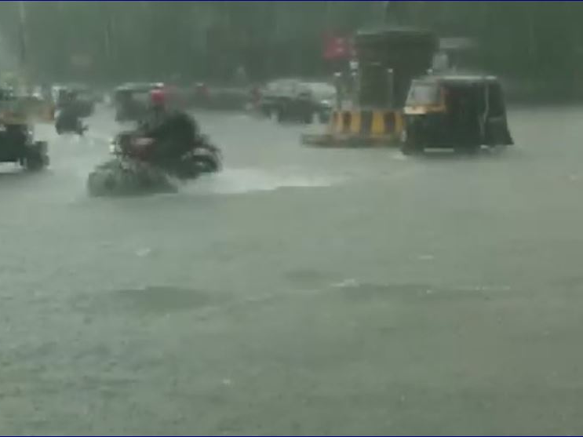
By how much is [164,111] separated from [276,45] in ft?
47.3

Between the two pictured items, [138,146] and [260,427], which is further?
[138,146]

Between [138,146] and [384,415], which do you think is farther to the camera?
[138,146]

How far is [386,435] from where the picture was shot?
4994 mm

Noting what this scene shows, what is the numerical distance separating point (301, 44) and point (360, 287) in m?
22.9

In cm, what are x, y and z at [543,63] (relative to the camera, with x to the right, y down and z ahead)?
(537, -329, 3388)

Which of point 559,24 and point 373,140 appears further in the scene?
point 559,24

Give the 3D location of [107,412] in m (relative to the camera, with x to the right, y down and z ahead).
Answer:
(-0.62, 0.65, 5.40)

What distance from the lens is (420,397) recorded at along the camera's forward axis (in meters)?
5.53

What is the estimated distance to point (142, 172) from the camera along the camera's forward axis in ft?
49.0

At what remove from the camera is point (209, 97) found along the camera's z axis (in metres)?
23.8

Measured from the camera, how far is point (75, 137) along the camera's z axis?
23849mm

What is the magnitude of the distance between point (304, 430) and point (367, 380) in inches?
29.8

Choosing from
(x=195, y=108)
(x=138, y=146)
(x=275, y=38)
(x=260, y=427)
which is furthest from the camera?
(x=275, y=38)

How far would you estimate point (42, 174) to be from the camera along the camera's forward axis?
1790 cm

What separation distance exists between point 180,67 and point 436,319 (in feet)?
50.1

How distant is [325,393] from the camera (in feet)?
18.5

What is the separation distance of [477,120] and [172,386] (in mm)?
16397

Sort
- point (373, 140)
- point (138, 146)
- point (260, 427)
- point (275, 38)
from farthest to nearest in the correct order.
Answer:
1. point (275, 38)
2. point (373, 140)
3. point (138, 146)
4. point (260, 427)

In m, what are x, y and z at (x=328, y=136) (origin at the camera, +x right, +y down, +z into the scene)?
(0.54, -1.19, 23.32)

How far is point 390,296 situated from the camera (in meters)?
8.09

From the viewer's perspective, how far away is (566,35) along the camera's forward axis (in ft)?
116

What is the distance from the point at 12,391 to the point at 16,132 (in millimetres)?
13025
